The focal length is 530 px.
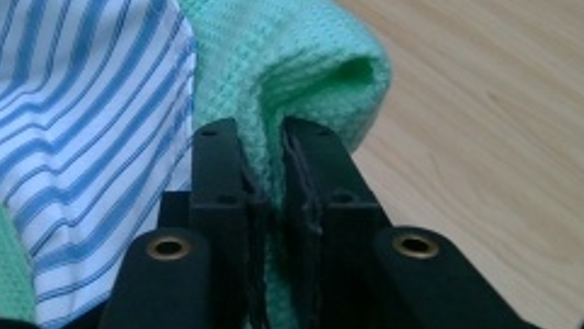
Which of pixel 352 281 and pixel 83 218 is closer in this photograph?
pixel 352 281

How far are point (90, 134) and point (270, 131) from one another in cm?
5.5

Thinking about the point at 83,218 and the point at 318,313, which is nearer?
the point at 318,313

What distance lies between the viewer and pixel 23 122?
13.8cm

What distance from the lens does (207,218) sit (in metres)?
0.073

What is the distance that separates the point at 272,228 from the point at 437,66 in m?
0.263

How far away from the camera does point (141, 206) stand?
10.9cm

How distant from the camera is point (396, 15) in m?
0.357

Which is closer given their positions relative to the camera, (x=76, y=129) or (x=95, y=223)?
(x=95, y=223)

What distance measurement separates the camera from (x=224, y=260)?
75 mm

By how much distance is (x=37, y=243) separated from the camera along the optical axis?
0.107 m

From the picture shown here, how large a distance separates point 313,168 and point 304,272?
0.053 ft

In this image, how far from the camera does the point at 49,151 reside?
0.426 feet

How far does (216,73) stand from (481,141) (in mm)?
225

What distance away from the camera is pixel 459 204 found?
10.86 inches

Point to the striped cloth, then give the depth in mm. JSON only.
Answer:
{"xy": [69, 100], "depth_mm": 140}

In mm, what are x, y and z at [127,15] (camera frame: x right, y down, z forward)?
(-43, -39, 132)

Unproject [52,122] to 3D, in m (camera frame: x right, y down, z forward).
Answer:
(-0.066, -0.012, 0.138)
